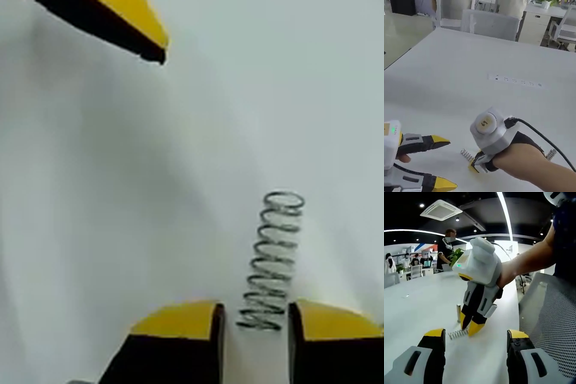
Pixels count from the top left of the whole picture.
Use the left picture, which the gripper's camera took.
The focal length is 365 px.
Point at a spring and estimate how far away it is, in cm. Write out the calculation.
Position in the image: (273, 257)
Edges: (252, 257), (294, 265)
Span in pixels = √((294 - 252)² + (265 - 257)²) = 43 px
True span ≈ 1.6 cm
Depth = focal length × true span / span in pixels = 365 × 1.6 / 43 = 13.6 cm
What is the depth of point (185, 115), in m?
0.165
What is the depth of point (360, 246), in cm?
13.5
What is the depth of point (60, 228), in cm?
14.1
